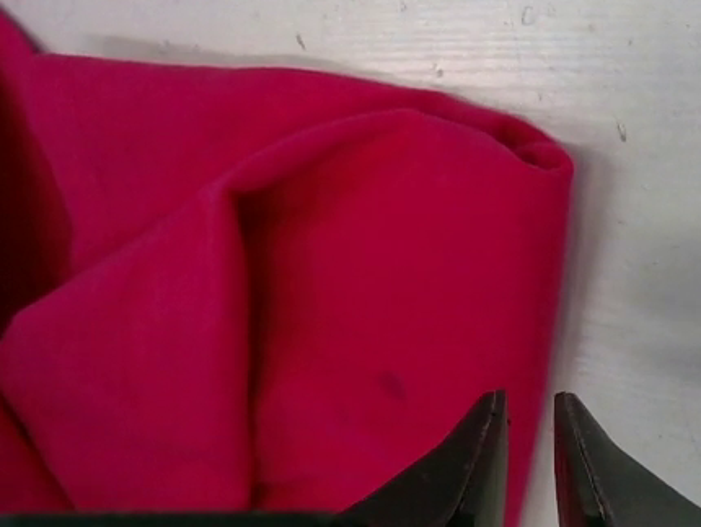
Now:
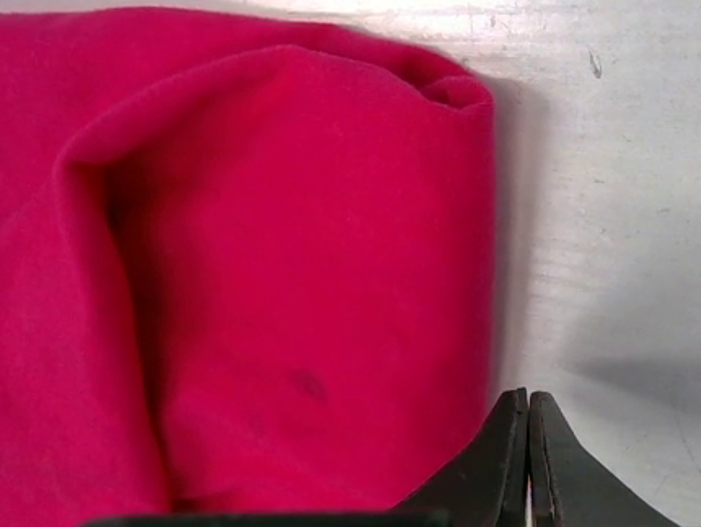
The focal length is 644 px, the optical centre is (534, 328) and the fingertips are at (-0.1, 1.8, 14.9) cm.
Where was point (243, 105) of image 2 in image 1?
[366, 153]
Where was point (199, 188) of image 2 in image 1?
[317, 216]
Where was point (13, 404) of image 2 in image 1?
[130, 385]
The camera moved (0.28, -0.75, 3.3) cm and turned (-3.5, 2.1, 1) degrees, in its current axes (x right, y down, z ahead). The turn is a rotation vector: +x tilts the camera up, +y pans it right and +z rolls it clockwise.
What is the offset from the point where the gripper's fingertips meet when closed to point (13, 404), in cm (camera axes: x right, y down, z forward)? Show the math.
Match in image 1: (130, 385)
Lens distortion: small
With the camera's turn undone = (130, 385) rotated by (3.5, -2.1, -1) degrees = (99, 354)
Parallax in x = 99 − 13 = 86 px
Pixels from centre = 99 − 534 = -435 px
Depth = (focal length × move right − pixels from centre × move ahead) ÷ parallax = (644 × 0.28 − (-435) × 3.3) ÷ 86 = (180.32 − (-1435.5)) ÷ 86 = 1615.82 ÷ 86 = 18.8 cm
Right of the camera ≈ -15.5 cm
Down from the camera ≈ 2.3 cm
From the fingertips = (right, down, depth) − fingertips = (-15.5, 2.3, 18.8) − (-0.1, 1.8, 14.9) = (-15.4, 0.5, 3.9) cm
Between the fingers? no
